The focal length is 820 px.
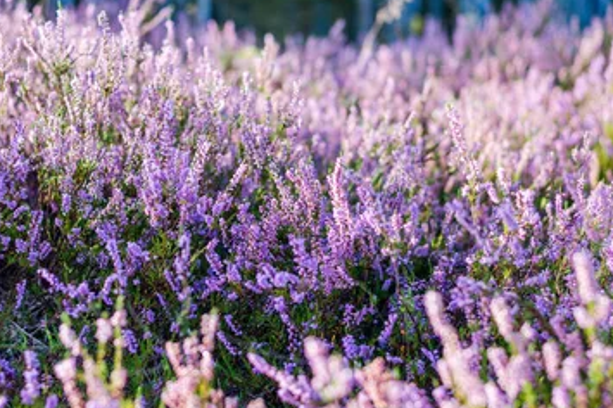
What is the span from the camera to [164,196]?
3022 millimetres

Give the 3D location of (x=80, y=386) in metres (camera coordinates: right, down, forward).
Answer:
(-0.71, 0.57, 2.58)

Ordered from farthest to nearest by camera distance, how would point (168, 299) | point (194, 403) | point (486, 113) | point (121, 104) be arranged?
1. point (486, 113)
2. point (121, 104)
3. point (168, 299)
4. point (194, 403)

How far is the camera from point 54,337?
280 centimetres

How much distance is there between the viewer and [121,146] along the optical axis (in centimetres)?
311

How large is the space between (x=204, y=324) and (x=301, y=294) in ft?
2.09

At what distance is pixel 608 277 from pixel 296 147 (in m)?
1.35

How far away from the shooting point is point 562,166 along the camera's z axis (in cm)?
367

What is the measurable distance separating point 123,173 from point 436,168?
1.49 metres

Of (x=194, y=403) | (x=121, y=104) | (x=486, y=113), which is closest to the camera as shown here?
(x=194, y=403)

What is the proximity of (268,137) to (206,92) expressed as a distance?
0.35 meters

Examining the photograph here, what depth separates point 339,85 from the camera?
212 inches

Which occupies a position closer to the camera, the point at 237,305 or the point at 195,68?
the point at 237,305

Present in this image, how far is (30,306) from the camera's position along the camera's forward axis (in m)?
2.90

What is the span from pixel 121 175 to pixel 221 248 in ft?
1.53

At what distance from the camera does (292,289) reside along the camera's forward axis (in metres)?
2.77

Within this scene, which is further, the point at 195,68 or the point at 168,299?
the point at 195,68

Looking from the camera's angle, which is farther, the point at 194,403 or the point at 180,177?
the point at 180,177

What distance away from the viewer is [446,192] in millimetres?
3531

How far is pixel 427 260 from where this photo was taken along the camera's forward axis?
10.5 feet

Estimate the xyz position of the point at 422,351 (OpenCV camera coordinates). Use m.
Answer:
(0.38, 0.48, 2.66)

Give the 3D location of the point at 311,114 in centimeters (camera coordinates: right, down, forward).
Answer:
(3, -45, 416)

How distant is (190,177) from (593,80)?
3217 mm
